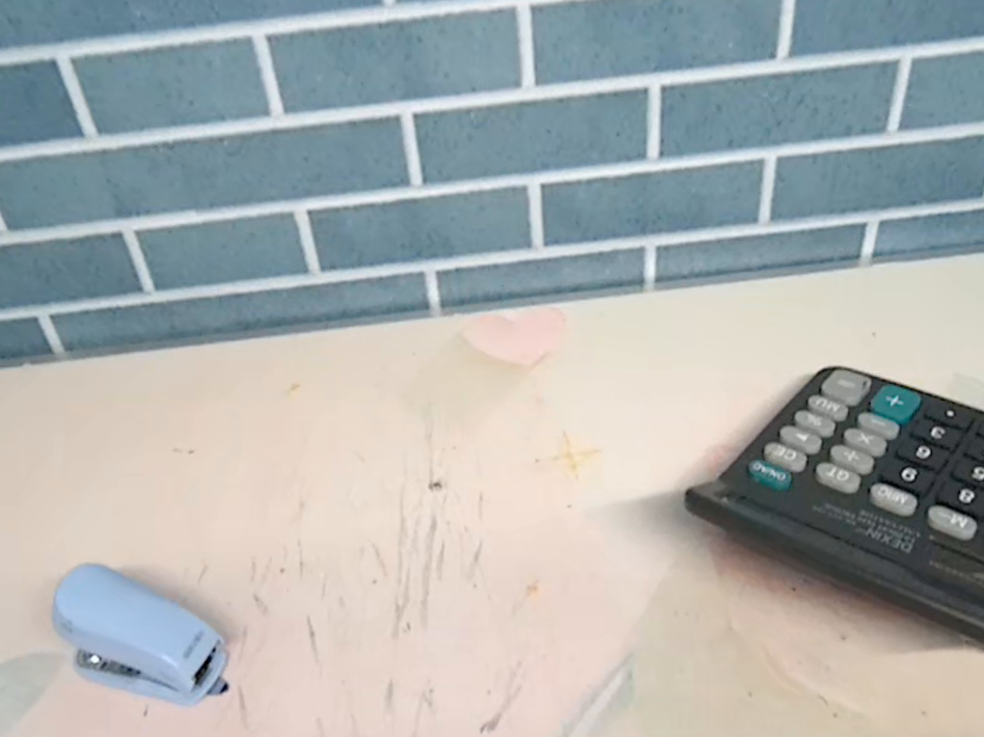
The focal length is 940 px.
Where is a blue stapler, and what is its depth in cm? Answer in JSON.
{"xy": [143, 645], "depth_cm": 32.1}
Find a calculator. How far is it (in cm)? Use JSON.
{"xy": [890, 488], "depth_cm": 35.3}
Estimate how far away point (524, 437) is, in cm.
42.5
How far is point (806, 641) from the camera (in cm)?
33.5
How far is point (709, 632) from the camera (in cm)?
34.1
